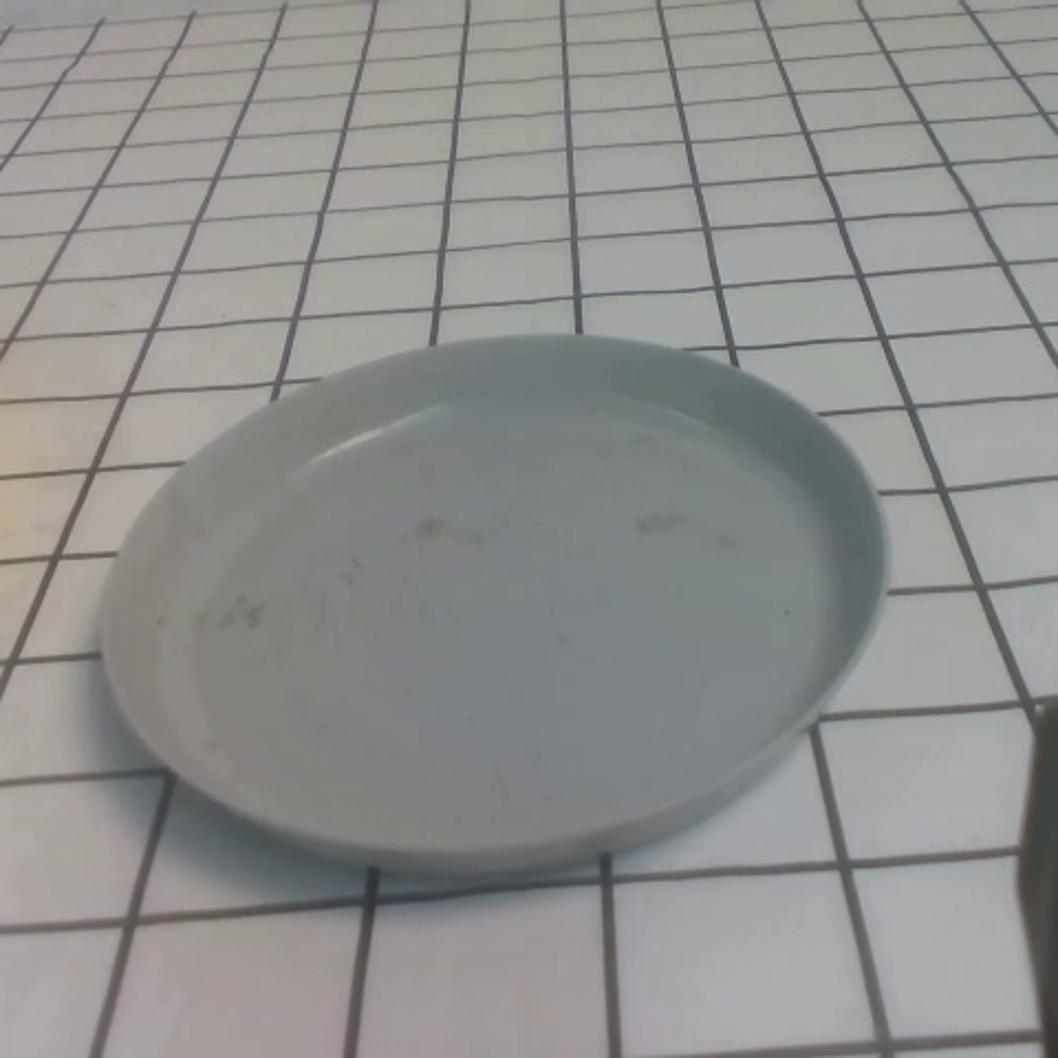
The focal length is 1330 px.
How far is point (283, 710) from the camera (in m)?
0.310
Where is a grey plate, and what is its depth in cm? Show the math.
Pixel: (488, 583)
Endpoints: (102, 603), (880, 603)
Size in the image = 880 - 102 = 778 px
Real size ≈ 18.5 cm
Depth = focal length * real size / size in the image = 1330 * 18.5 / 778 = 31.6 cm
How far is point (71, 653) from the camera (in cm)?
33.1
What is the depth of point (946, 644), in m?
0.317
